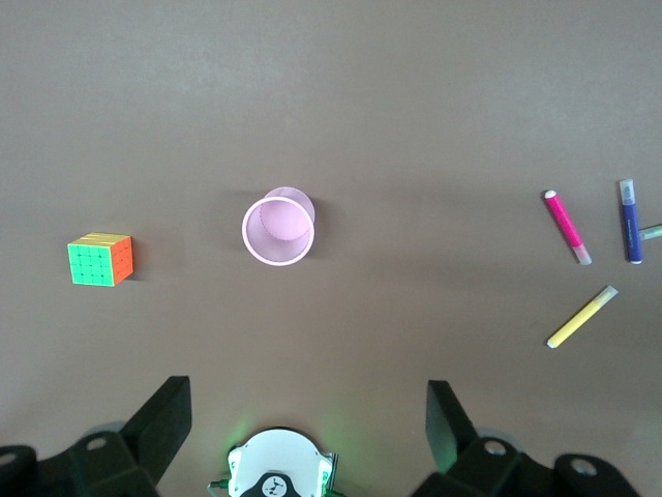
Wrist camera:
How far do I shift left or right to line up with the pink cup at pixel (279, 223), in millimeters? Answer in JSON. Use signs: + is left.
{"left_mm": 69}
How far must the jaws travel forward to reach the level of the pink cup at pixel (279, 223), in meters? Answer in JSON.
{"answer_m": 0.427}
